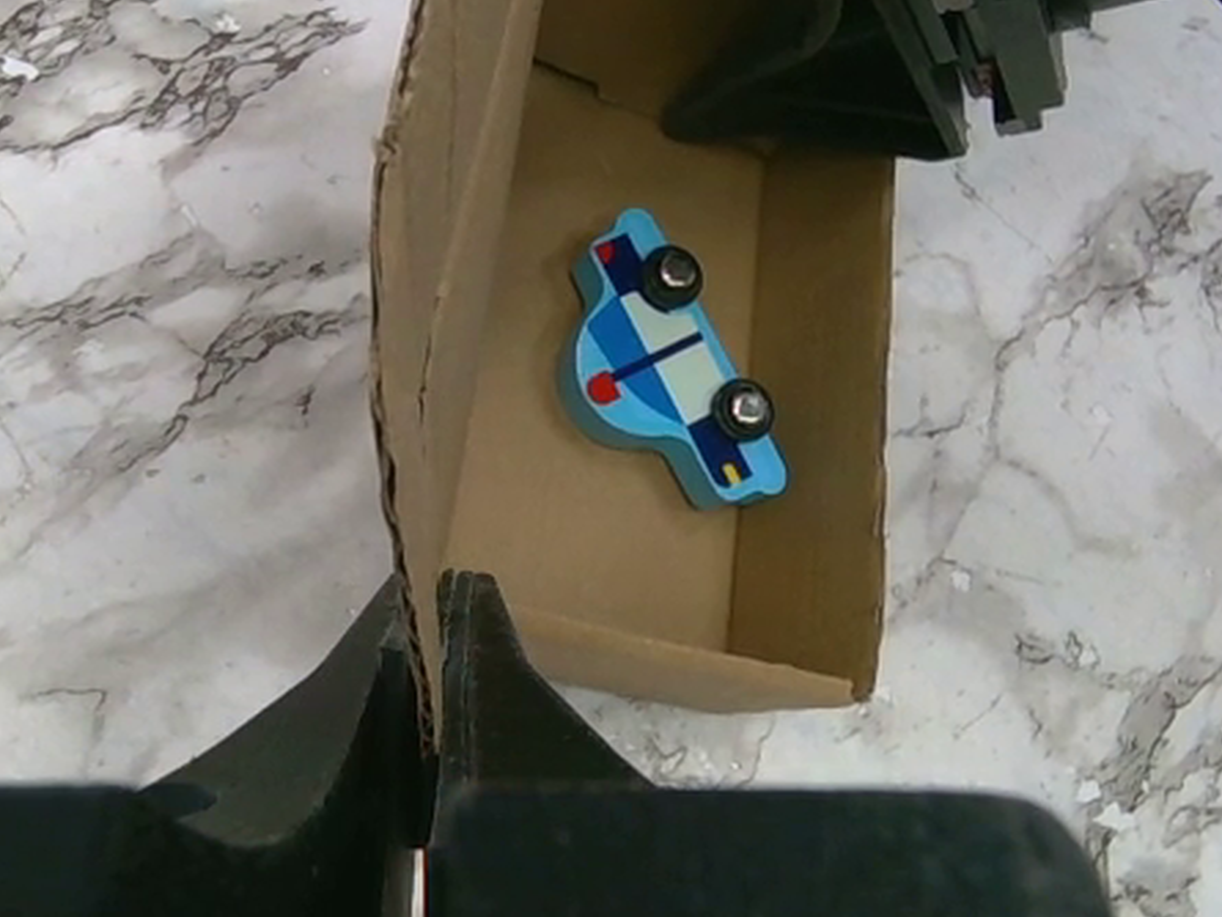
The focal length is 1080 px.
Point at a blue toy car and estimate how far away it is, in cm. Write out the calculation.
Position in the image: (652, 380)
Endpoints: (588, 250), (722, 503)
Size in the image = sqrt((722 - 588)^2 + (503 - 250)^2) = 286 px
Real size ≈ 7.3 cm
Depth = focal length * real size / size in the image = 1080 * 7.3 / 286 = 27.6 cm
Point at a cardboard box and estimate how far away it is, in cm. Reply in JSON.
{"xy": [561, 23], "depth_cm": 28.3}
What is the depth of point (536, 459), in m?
0.274
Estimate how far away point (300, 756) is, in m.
0.084
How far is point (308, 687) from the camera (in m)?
0.101
